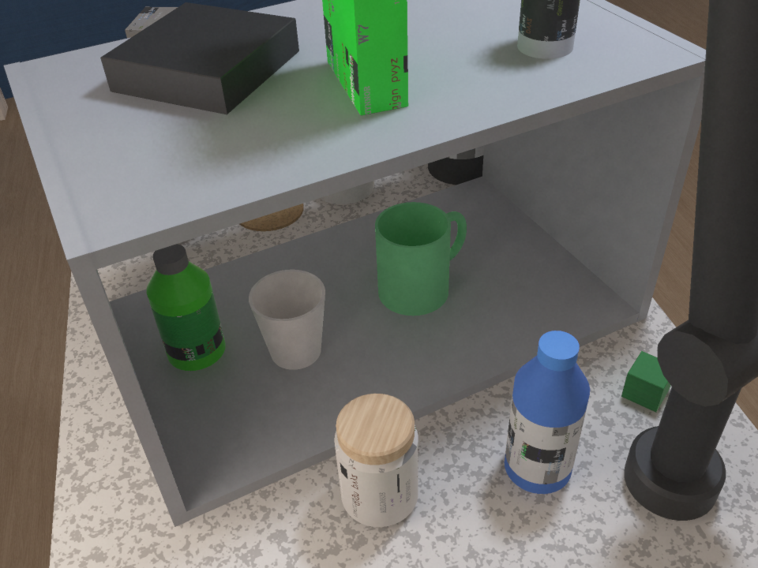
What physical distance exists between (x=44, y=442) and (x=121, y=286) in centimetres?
106.6

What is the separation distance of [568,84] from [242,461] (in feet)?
1.384

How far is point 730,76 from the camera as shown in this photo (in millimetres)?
426

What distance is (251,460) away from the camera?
2.213ft

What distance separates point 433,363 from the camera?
0.753 metres

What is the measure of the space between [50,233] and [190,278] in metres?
1.875

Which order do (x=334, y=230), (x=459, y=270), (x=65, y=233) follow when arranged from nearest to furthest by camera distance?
(x=65, y=233) → (x=459, y=270) → (x=334, y=230)

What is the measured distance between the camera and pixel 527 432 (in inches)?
23.96

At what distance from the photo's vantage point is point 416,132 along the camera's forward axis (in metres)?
0.541

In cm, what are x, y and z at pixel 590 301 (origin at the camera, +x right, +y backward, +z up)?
(22.6, -81.1, -1.9)

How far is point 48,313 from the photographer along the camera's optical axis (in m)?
2.089

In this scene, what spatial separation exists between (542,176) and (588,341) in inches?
8.16

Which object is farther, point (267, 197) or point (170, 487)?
point (170, 487)

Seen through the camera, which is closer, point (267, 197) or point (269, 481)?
point (267, 197)

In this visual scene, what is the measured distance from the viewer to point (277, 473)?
666mm

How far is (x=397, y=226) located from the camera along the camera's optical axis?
81.5 centimetres

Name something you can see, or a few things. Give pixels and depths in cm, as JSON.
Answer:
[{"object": "bottle", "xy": [546, 416], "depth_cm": 58.4}, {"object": "cup", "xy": [288, 302], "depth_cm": 76.5}]

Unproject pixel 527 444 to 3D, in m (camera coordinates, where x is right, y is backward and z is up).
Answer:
(0.121, -0.617, -0.131)
